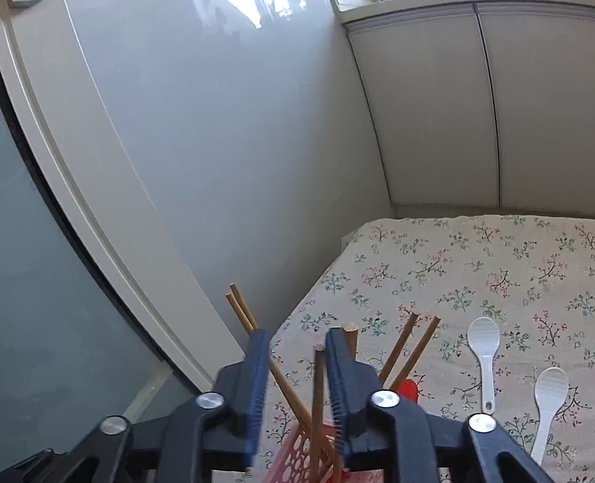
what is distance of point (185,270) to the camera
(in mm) approx. 321 mm
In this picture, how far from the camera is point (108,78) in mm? approx. 333 mm
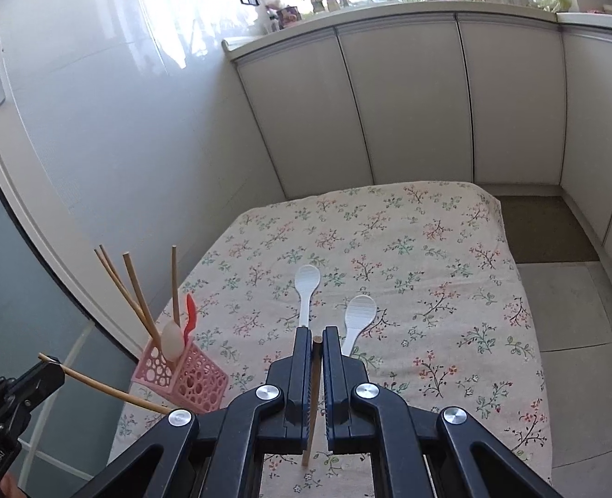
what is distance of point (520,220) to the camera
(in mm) approx. 830 mm
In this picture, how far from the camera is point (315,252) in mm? approx. 523 mm
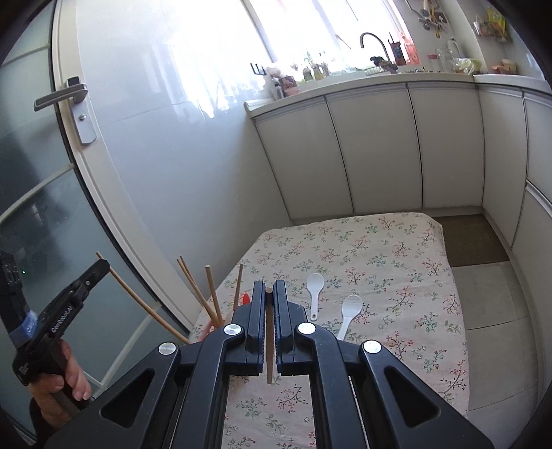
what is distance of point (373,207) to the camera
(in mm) approx. 1042 mm
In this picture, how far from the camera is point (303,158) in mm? approx. 1047 mm
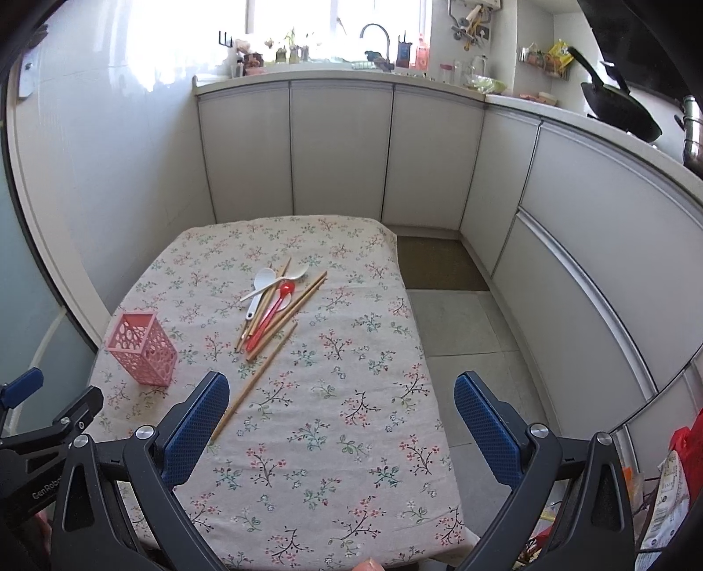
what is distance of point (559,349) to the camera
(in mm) approx. 561 mm
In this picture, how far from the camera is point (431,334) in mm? approx. 868 mm
